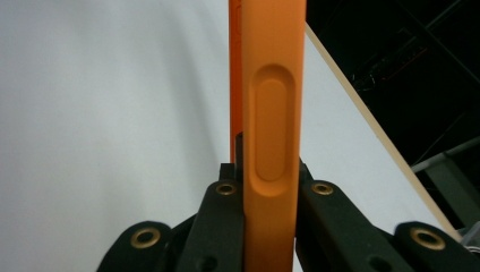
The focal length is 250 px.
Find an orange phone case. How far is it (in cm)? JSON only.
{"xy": [272, 17], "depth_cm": 5.0}
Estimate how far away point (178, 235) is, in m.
0.06
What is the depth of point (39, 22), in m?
0.21
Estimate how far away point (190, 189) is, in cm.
19.1
